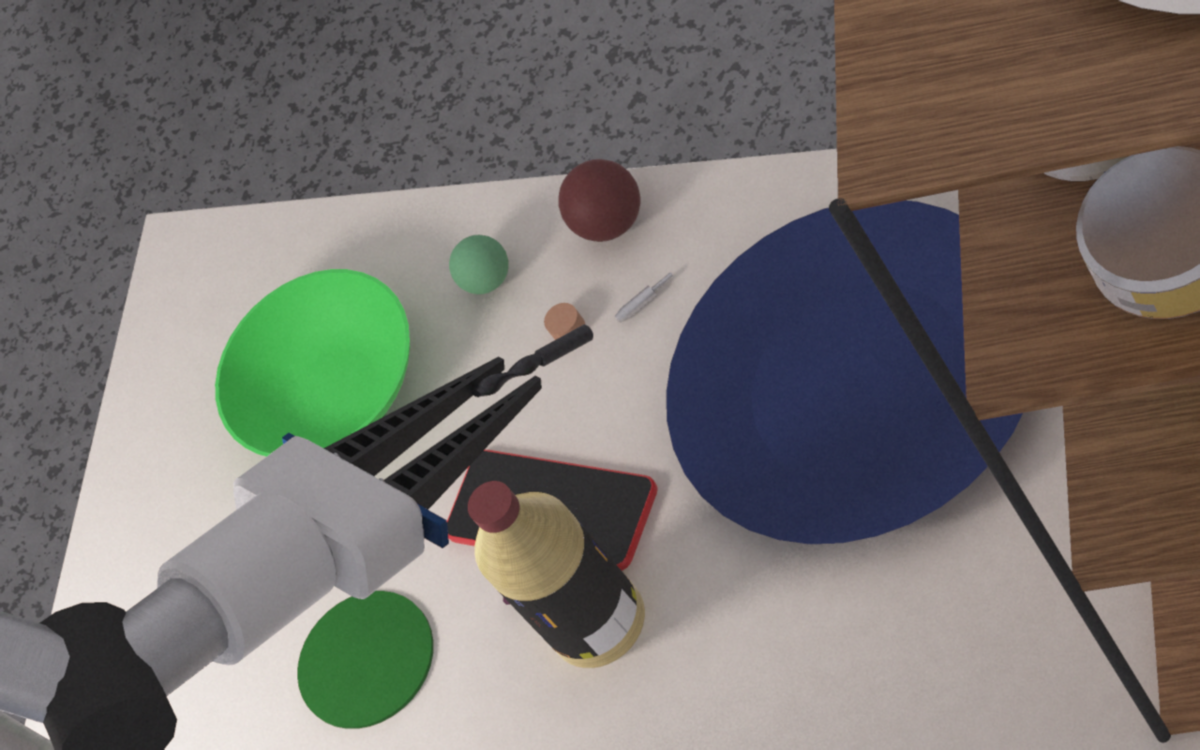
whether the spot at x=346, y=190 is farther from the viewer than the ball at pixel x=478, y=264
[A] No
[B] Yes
B
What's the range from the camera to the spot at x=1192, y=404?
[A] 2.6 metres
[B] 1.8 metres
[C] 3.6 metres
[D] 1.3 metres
B
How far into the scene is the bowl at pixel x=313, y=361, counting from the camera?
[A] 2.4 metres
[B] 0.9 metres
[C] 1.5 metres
A
